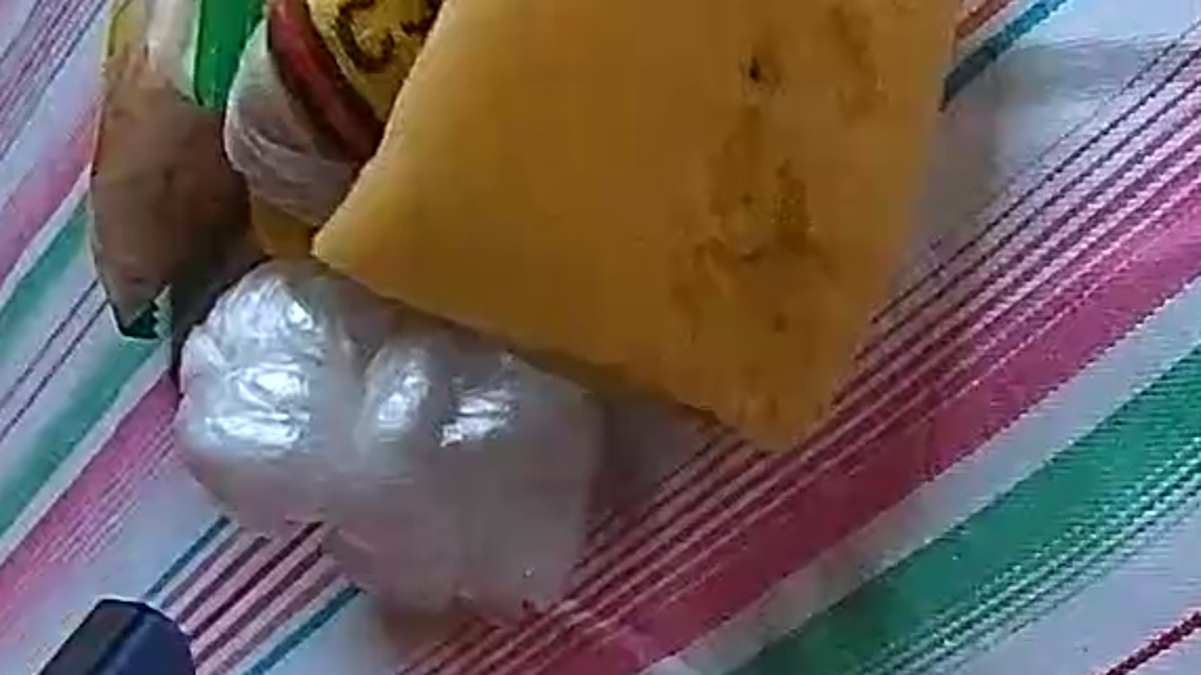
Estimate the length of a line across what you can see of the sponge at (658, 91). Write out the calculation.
Actual span ≈ 5.7 cm
Endpoints: (445, 2), (917, 200)
Span in pixels = √((917 - 445)² + (200 - 2)²) = 512 px
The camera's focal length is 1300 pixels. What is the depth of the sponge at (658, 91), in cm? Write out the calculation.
Distance = focal length · actual span / span in pixels = 1300 · 5.7 / 512 = 14.5 cm
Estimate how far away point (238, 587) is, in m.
0.227
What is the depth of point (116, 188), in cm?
21.3
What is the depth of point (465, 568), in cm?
17.4
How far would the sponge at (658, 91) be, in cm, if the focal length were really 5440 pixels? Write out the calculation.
Distance = focal length · actual span / span in pixels = 5440 · 5.7 / 512 = 60.6 cm
